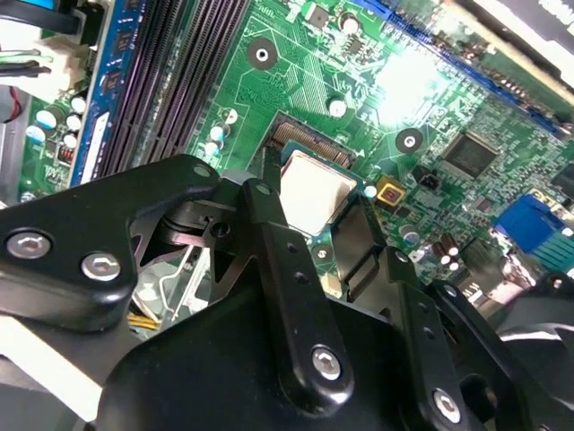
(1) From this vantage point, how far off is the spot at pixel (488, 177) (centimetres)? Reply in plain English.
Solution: The spot at pixel (488, 177) is at a depth of 17.1 cm.
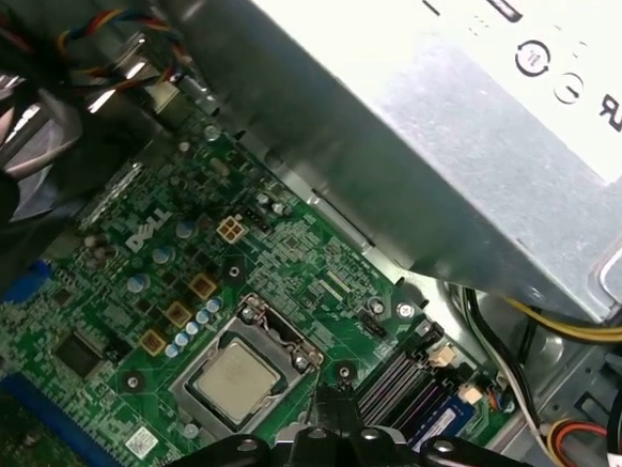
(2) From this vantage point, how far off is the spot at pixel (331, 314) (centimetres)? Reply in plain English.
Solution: The spot at pixel (331, 314) is at a depth of 21.4 cm.
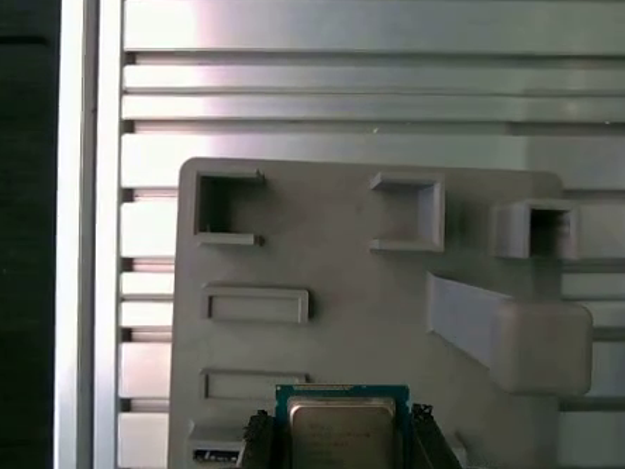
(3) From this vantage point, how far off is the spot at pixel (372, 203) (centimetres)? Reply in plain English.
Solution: The spot at pixel (372, 203) is at a depth of 31.4 cm.
